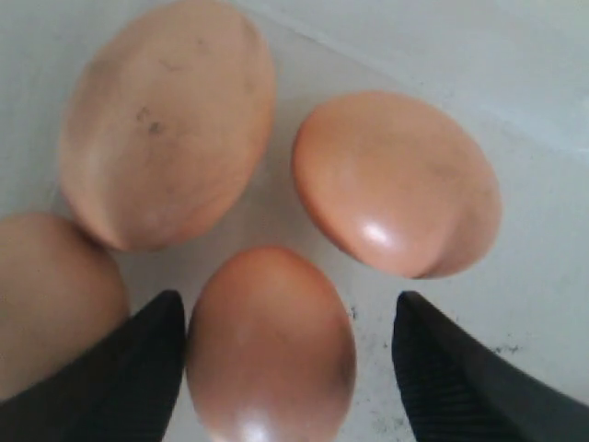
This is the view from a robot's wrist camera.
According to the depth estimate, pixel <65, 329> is 9 centimeters from the camera.
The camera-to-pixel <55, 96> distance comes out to 12 centimeters.
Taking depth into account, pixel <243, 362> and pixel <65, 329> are 4 centimeters apart.
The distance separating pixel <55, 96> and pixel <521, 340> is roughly 17 centimeters.
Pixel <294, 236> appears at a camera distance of 14 centimeters.
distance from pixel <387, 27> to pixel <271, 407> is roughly 11 centimeters
